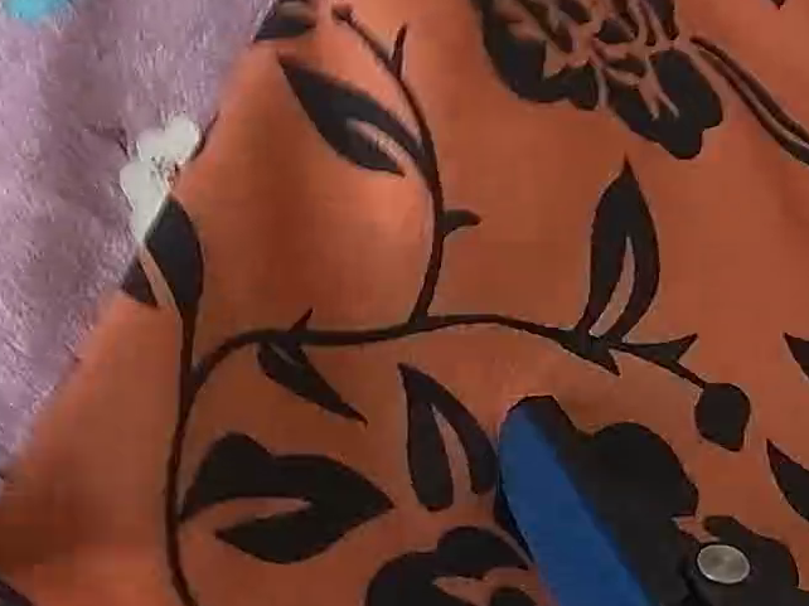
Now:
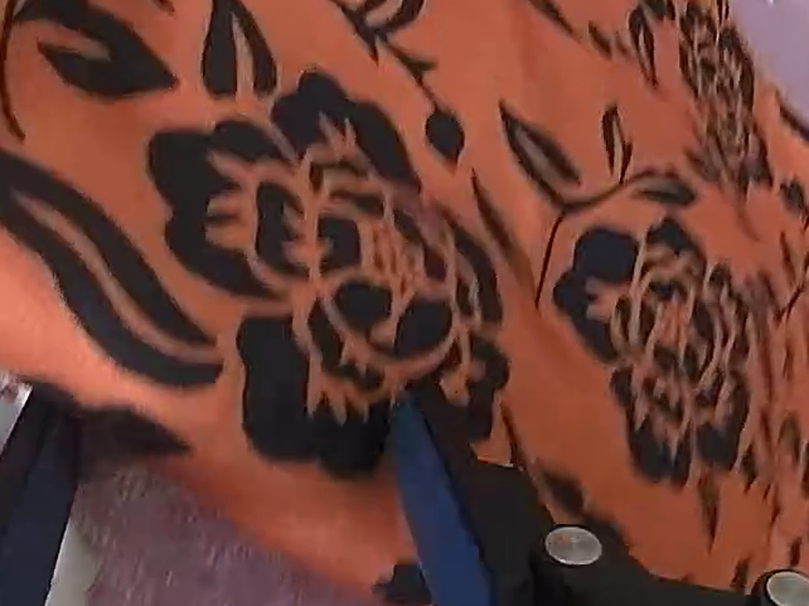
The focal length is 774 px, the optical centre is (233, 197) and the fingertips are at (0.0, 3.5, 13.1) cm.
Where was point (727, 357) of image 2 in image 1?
out of view
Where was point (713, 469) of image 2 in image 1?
out of view
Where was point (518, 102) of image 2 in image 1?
[806, 323]
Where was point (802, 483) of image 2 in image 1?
out of view
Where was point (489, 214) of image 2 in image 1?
[798, 476]
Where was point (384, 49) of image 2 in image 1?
[623, 355]
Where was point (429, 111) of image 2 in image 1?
[695, 396]
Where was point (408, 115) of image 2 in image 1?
[669, 415]
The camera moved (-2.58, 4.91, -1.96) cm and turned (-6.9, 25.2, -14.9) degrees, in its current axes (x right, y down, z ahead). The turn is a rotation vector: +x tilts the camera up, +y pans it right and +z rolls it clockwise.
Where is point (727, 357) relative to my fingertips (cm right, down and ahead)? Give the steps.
Match in image 1: out of view, so can't triangulate
Depth by eye ~ 17.1 cm
Right of the camera ~ 13.1 cm
Down from the camera ~ 4.2 cm
From the fingertips = (right, down, depth) - fingertips = (13.1, 4.2, 17.1) - (0.0, 3.5, 13.1) = (13.1, 0.7, 4.0) cm
Between the fingers? no
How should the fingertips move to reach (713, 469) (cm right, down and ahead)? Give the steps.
Match in image 1: out of view, so can't triangulate
Depth by eye ~ 15.7 cm
Right of the camera ~ 12.0 cm
Down from the camera ~ 6.8 cm
From the fingertips = (right, down, depth) - fingertips = (12.0, 6.8, 15.7) - (0.0, 3.5, 13.1) = (12.0, 3.3, 2.6) cm
Between the fingers? no
